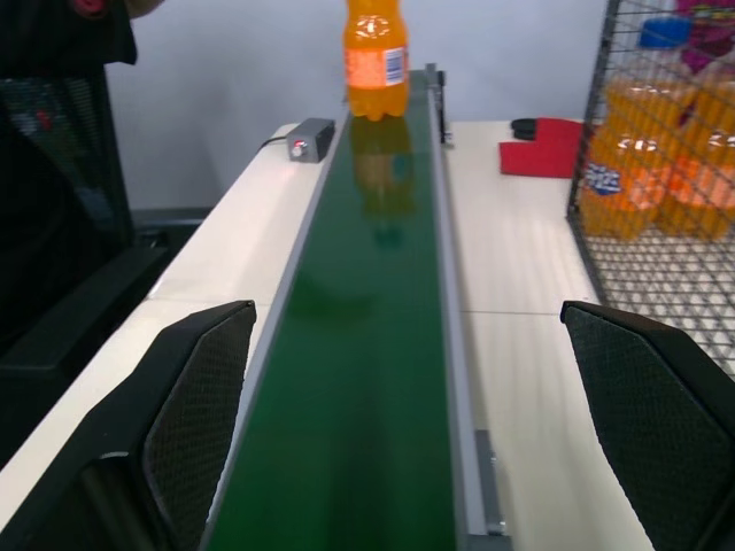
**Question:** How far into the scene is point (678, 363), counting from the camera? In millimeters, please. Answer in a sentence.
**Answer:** I'd estimate 68 mm.

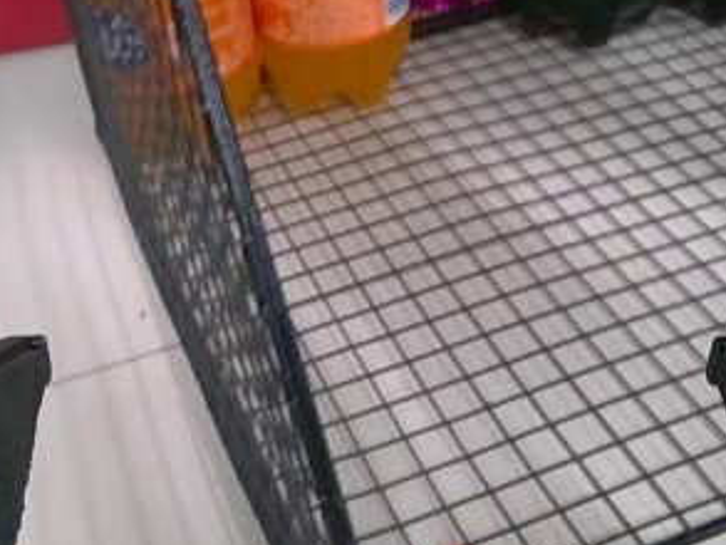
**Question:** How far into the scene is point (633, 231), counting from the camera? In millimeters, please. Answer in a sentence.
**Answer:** I'd estimate 329 mm.

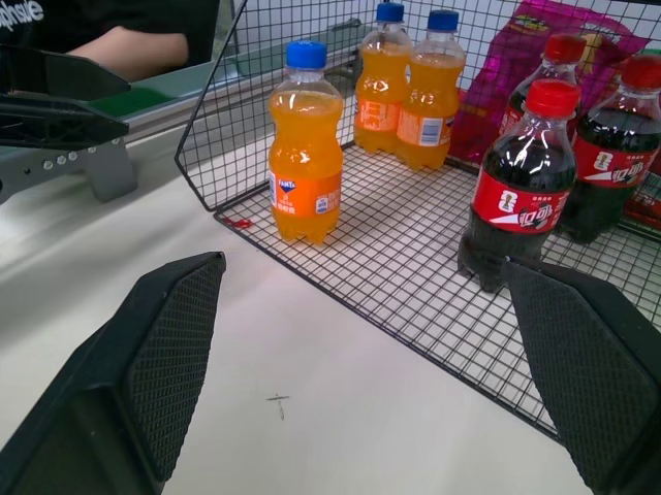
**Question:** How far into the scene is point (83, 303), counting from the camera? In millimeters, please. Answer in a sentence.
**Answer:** I'd estimate 304 mm.

